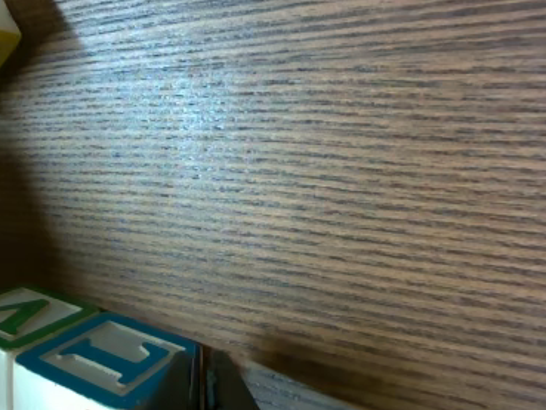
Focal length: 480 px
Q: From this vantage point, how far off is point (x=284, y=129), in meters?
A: Depth: 0.096 meters.
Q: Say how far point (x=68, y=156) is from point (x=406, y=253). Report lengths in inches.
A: ~3.3 inches
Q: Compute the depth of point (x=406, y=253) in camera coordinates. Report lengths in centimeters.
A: Point (x=406, y=253) sits about 9.1 centimeters away.
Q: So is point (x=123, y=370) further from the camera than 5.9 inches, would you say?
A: No.
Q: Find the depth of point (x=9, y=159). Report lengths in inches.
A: 4.9 inches, roughly.
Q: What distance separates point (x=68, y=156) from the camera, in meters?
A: I'd estimate 0.116 meters.
